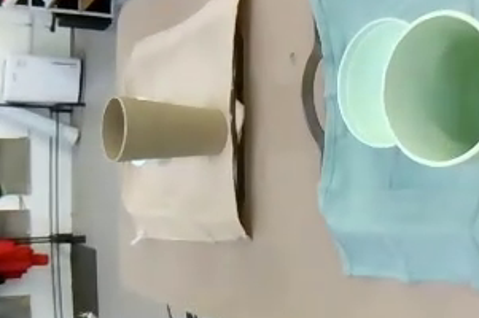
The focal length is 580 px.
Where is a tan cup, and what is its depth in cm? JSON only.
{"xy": [144, 127], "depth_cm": 71.0}
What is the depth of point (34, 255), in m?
4.090
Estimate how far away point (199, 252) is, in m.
0.876
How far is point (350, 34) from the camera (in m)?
0.578
